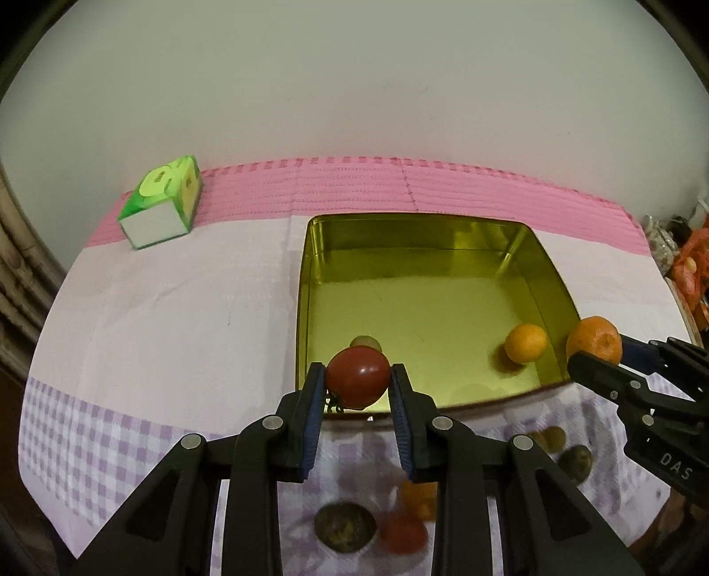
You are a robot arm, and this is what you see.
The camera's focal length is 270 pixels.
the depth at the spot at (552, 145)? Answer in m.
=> 0.35m
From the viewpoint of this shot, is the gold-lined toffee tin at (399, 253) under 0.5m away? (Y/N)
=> Y
